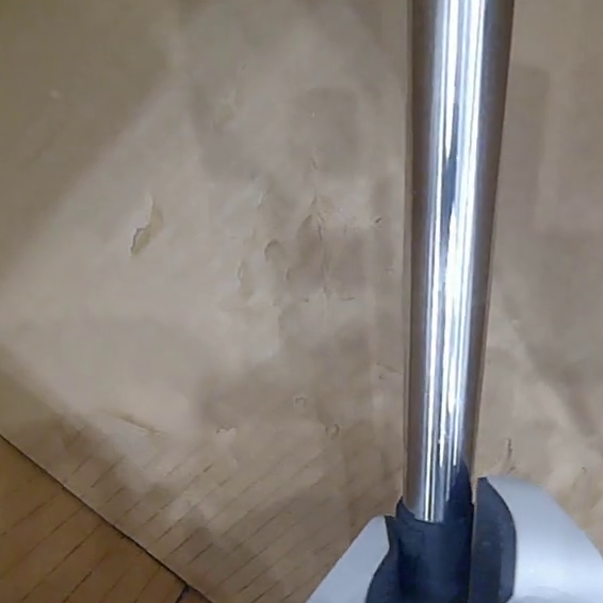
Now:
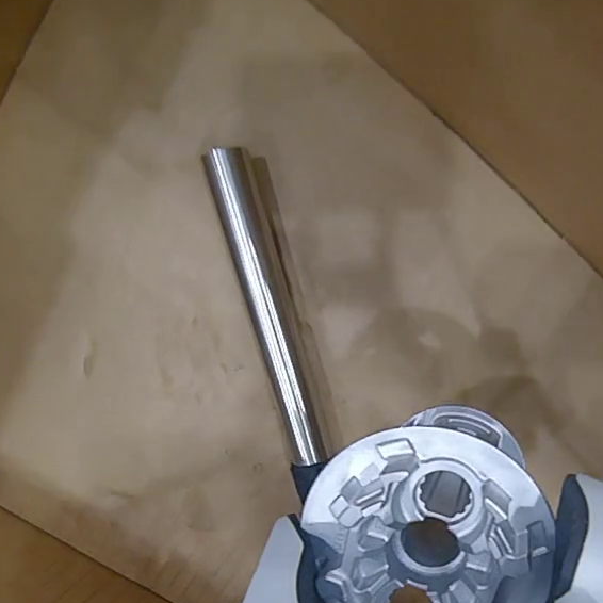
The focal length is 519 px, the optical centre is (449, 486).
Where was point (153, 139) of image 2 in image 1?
out of view
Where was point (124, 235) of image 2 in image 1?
[246, 74]
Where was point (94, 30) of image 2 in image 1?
out of view
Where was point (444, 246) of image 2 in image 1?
out of view
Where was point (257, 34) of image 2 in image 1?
out of view
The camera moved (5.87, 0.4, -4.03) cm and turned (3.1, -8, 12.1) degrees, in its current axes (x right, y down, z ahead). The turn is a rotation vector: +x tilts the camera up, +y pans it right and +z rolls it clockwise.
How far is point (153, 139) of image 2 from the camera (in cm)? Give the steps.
Same point in image 1: out of view, so can't triangulate
Estimated depth: about 15.6 cm
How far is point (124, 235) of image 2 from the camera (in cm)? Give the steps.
Same point in image 1: (246, 74)
Lens distortion: too large to triangulate
Estimated depth: about 16.7 cm
